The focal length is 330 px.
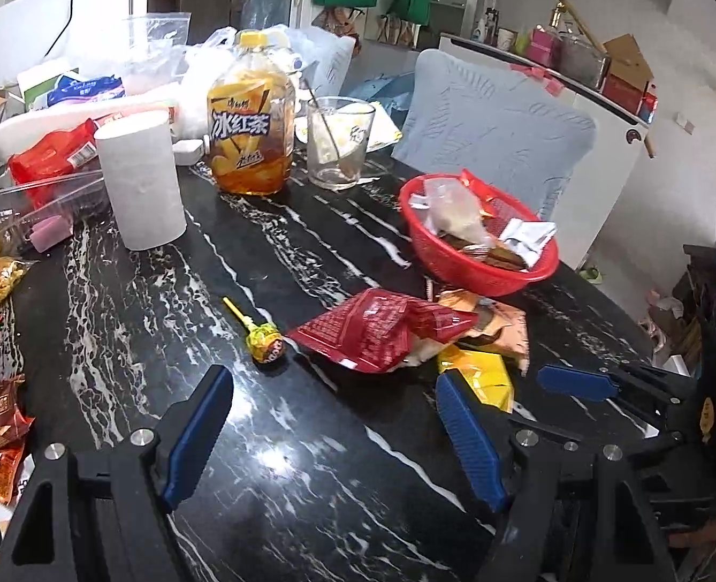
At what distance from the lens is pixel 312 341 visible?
21.4cm

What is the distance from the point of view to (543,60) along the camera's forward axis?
3.458 feet

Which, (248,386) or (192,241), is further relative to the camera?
(192,241)

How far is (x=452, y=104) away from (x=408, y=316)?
636 mm

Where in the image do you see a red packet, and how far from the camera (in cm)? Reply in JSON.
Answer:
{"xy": [376, 331], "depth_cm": 19.1}

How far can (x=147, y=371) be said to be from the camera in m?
0.201

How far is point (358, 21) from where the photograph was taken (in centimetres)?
165.2

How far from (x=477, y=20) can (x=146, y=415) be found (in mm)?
2048

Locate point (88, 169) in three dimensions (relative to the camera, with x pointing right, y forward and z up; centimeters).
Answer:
(-33.1, 28.4, 15.0)

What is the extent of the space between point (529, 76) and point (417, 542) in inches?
67.33

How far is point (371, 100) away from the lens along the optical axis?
153.0 cm

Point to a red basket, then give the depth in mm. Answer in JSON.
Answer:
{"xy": [486, 278], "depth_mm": 265}

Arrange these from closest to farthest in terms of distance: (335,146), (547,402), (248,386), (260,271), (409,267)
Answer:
1. (248,386)
2. (547,402)
3. (260,271)
4. (409,267)
5. (335,146)

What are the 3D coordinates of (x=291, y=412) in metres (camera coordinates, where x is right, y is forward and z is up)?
(-0.043, 0.206, -0.081)

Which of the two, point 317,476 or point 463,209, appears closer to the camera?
point 317,476

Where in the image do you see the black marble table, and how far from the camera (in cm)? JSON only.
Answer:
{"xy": [248, 456], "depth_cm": 17.8}

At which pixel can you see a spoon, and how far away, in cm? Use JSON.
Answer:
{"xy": [327, 125], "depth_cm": 34.3}

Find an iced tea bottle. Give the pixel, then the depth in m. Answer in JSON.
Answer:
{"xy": [252, 120], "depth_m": 0.302}

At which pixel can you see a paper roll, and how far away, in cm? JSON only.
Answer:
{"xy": [141, 178], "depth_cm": 23.4}

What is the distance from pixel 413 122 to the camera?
0.689 meters

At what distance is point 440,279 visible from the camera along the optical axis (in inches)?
12.56

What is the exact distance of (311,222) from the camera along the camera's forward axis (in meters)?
0.354

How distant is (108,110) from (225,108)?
0.493ft
